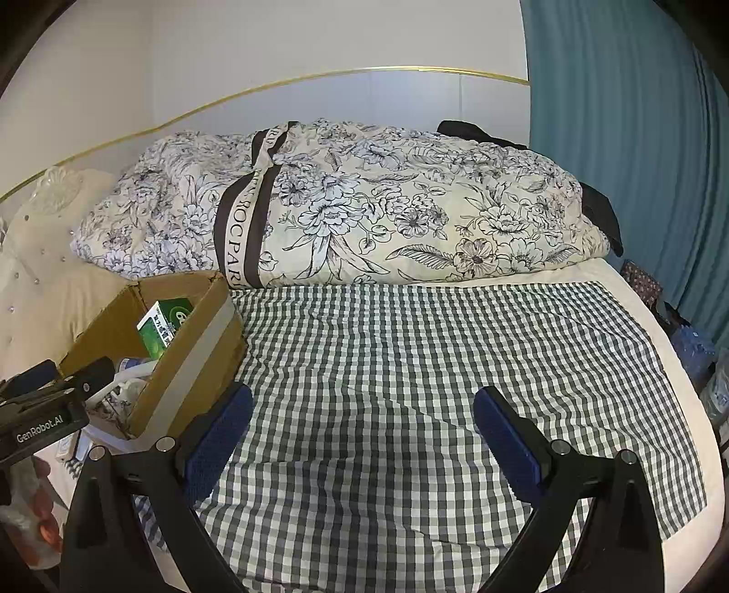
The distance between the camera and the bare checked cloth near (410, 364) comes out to 396 mm.
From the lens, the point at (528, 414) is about 299 mm away.
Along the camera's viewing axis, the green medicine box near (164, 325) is 331 mm out.
